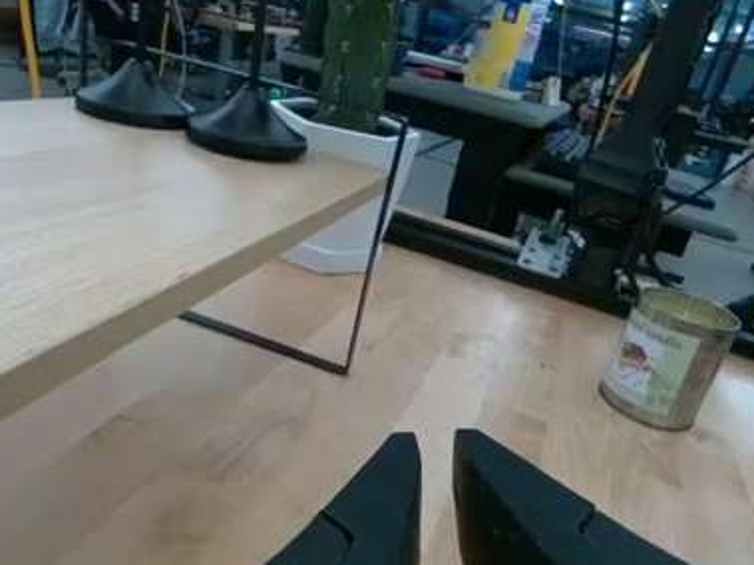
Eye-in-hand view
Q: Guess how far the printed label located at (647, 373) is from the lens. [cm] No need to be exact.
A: 48
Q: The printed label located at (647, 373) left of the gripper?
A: no
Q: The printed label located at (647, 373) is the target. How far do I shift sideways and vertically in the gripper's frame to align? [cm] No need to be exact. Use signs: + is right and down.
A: 20, 13
